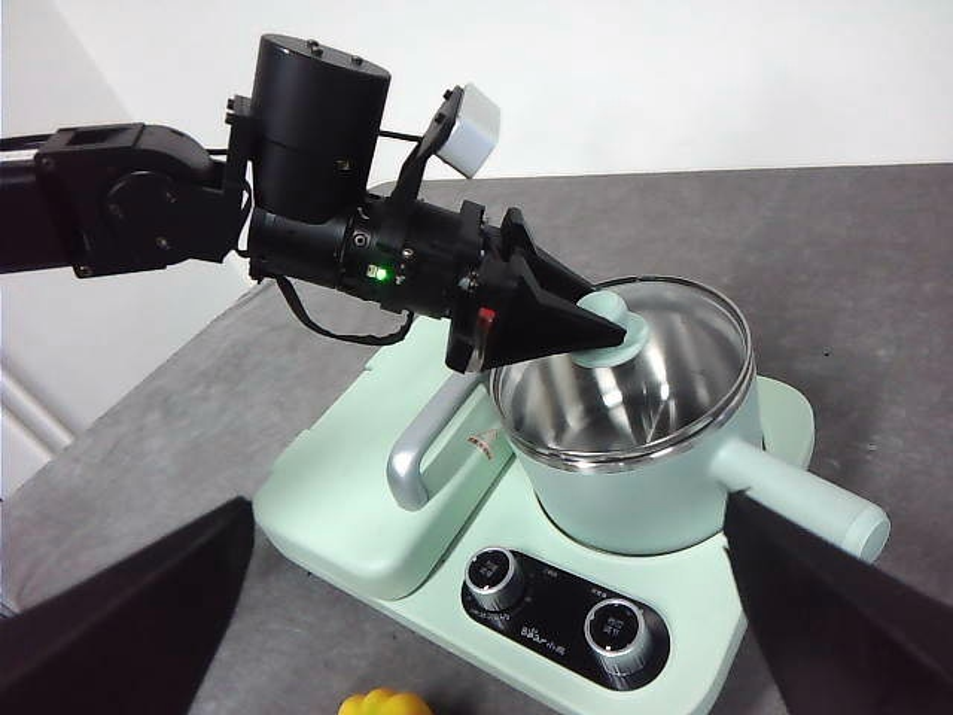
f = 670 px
| distance from fingertips to the knob at pixel (495,577) (inches) | 11.7 |
| forward gap from the gripper tips along the gripper's pointing direction to the lid at pixel (560,428) (inches) | 9.8 |
| L/R offset from the fingertips to the lid at pixel (560,428) (inches; count right as positive) | 1.7 |
